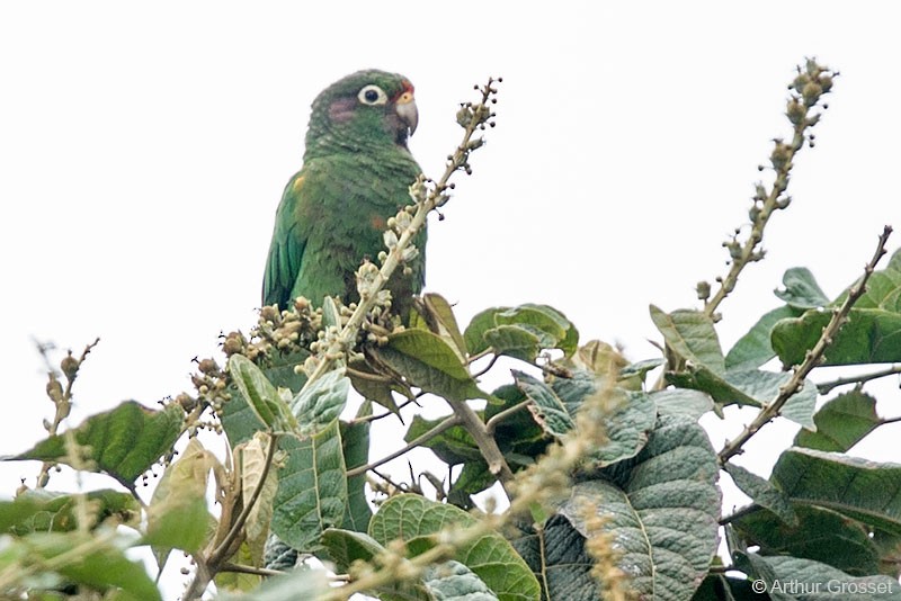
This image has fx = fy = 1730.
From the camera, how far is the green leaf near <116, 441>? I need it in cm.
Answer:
101.3cm, roughly.
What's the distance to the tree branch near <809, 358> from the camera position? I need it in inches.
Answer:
43.1in, roughly.
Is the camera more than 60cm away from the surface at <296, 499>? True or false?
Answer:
True
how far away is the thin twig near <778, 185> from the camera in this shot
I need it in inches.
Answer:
45.9in.
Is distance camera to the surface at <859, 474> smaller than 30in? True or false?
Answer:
False
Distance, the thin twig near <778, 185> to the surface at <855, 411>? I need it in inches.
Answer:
approx 6.6in
